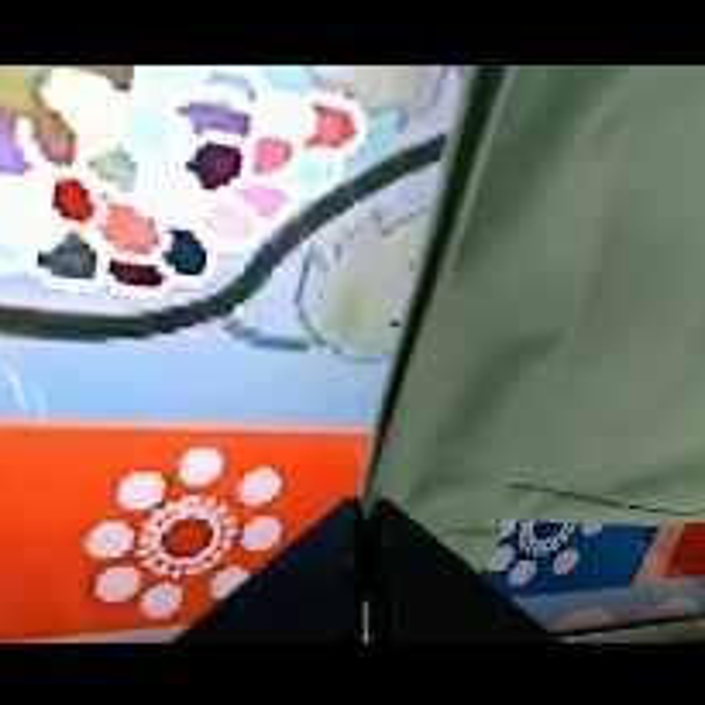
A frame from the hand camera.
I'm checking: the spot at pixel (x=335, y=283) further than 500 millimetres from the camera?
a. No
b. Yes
a
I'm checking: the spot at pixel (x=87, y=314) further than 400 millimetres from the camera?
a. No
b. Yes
a
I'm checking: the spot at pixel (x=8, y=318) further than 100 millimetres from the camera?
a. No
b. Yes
b
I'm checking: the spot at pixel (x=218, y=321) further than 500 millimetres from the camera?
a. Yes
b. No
b
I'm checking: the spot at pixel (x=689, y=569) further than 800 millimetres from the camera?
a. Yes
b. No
b
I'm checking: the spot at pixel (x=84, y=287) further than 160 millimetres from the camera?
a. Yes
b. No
a
